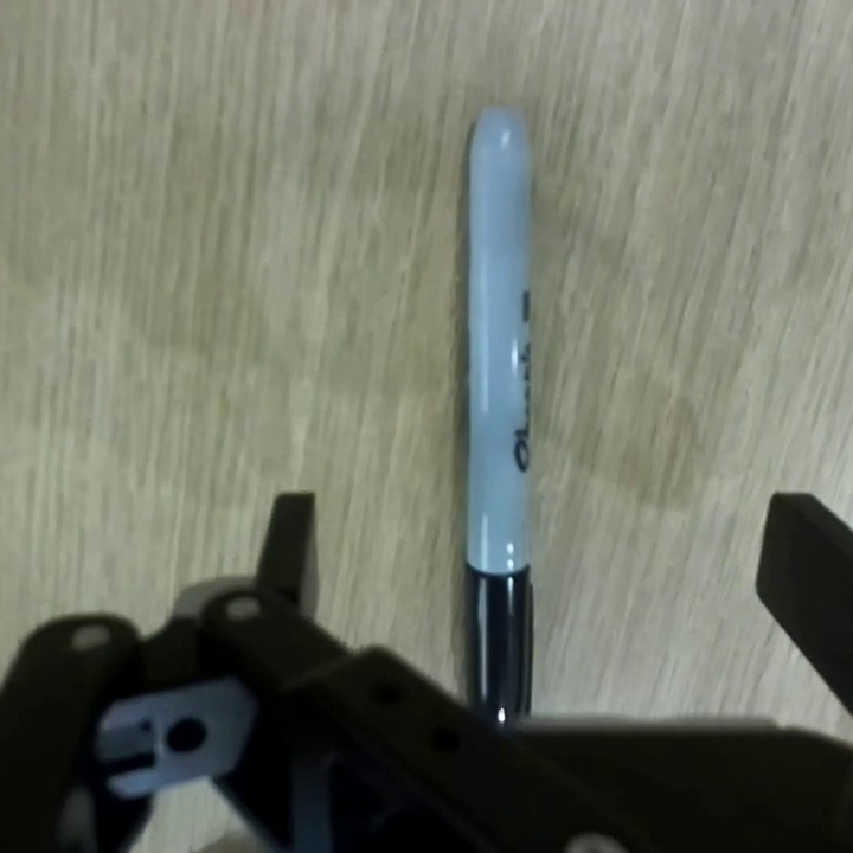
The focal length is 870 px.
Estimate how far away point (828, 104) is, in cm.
15.5
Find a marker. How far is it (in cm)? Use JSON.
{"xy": [501, 149], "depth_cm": 14.8}
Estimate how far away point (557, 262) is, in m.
0.162
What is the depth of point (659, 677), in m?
0.188
